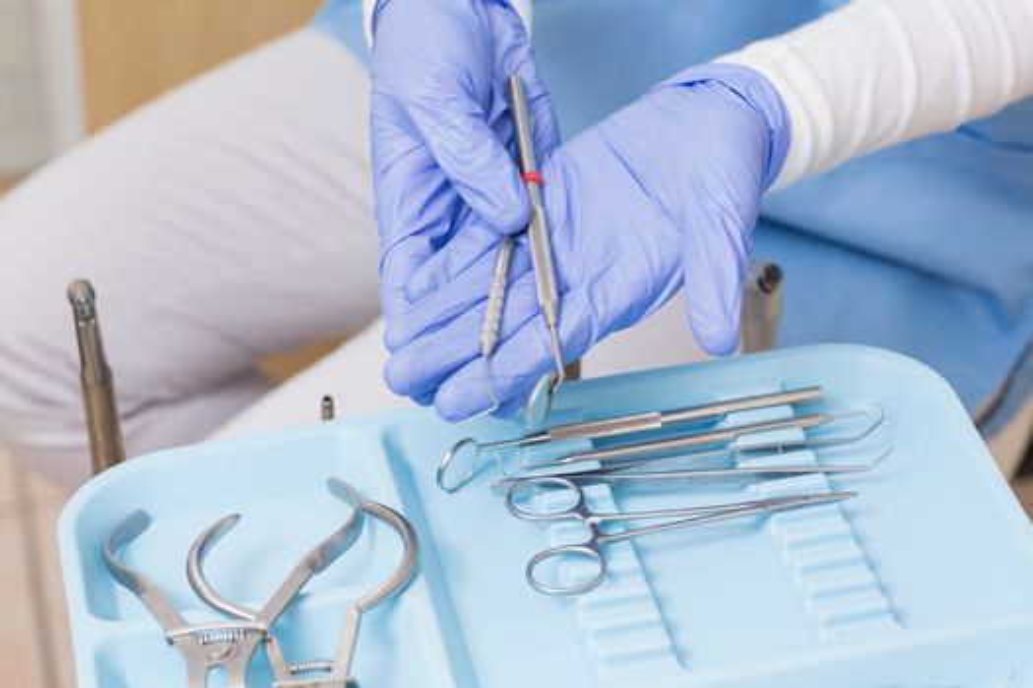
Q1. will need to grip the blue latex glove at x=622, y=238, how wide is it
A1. 10.7 cm

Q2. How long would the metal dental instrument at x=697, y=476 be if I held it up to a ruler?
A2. 15.4 cm

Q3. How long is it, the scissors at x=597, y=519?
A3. 13.1 cm

